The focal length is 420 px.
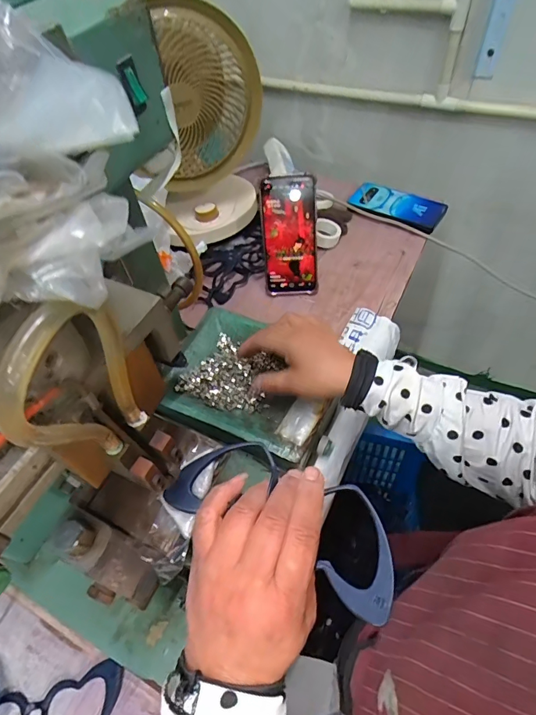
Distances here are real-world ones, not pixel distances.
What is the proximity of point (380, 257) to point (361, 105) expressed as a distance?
0.432m

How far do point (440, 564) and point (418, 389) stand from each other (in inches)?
5.74

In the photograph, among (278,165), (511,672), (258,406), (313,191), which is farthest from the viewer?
(278,165)

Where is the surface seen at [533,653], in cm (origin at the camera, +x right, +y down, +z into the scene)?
(13.2, 14.7, 20.8)

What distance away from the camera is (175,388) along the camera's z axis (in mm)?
479

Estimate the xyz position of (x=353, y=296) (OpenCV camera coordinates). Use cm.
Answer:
(12.9, -9.3, 63.3)

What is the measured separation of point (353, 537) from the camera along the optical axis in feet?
2.769

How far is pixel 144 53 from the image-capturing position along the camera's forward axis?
26.1 centimetres

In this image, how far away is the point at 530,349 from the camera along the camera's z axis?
118.0 centimetres

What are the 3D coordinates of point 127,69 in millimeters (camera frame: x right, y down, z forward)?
(-85, -174, 252)

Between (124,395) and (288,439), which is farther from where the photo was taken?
(288,439)

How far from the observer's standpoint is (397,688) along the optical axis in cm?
25.2

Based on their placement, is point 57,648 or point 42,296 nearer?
point 42,296

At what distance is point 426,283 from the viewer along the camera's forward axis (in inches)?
44.33

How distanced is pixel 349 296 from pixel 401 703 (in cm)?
49.3

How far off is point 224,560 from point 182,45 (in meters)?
0.586

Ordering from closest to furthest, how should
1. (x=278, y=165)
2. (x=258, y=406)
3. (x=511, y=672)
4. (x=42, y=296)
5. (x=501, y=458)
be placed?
(x=42, y=296) < (x=511, y=672) < (x=501, y=458) < (x=258, y=406) < (x=278, y=165)

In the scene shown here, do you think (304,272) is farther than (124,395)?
Yes

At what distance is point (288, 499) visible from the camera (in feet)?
0.828

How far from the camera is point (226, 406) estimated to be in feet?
1.505

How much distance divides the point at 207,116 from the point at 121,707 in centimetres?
68.4

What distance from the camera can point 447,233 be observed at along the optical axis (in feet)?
3.190

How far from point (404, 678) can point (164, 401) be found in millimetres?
326
